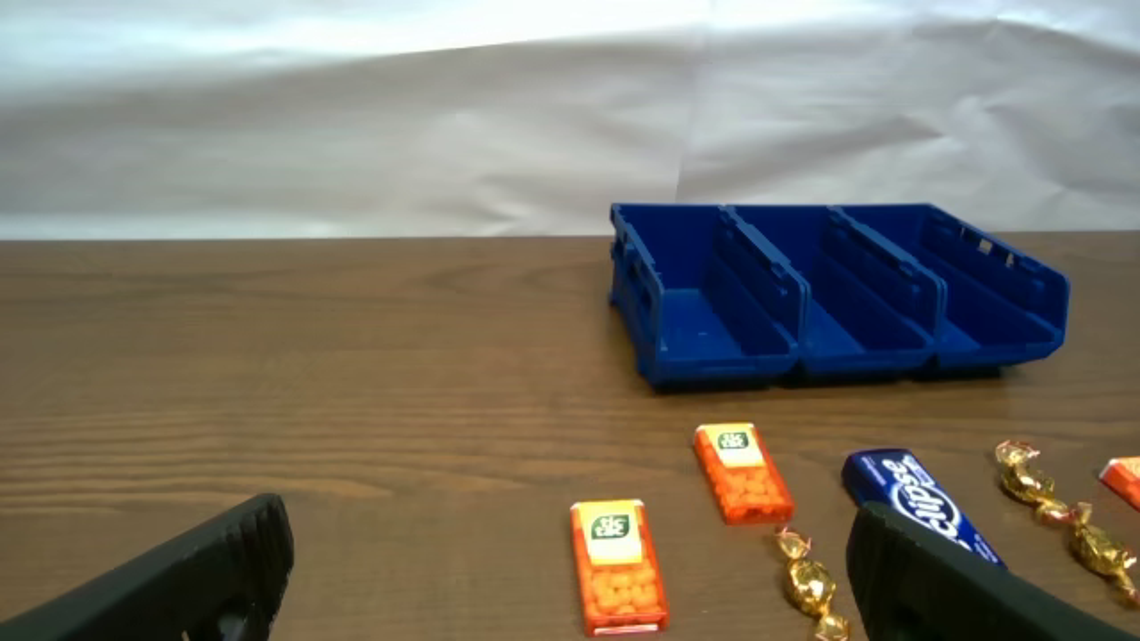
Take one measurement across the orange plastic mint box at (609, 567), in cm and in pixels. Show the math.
Physical size ≈ 3.8 cm
Edge pixels: (577, 572), (656, 561)
Apparent size = √((656 − 577)² + (572 − 561)²) = 80 px
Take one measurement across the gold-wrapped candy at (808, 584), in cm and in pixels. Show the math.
Physical size ≈ 2.1 cm
Edge pixels: (787, 592), (830, 578)
Apparent size = √((830 − 787)² + (592 − 578)²) = 45 px
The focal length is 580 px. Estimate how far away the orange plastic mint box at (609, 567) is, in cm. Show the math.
Depth = focal length × physical size / apparent size = 580 × 3.8 / 80 = 27.6 cm
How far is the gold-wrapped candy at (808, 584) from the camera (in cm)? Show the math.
Depth = focal length × physical size / apparent size = 580 × 2.1 / 45 = 27.1 cm
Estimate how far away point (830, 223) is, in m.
0.49
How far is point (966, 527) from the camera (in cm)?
28.0
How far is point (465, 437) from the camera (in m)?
0.36
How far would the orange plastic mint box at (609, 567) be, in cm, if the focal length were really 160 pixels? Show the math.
Depth = focal length × physical size / apparent size = 160 × 3.8 / 80 = 7.6 cm
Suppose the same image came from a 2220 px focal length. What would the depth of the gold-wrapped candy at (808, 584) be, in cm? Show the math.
Depth = focal length × physical size / apparent size = 2220 × 2.1 / 45 = 103.6 cm
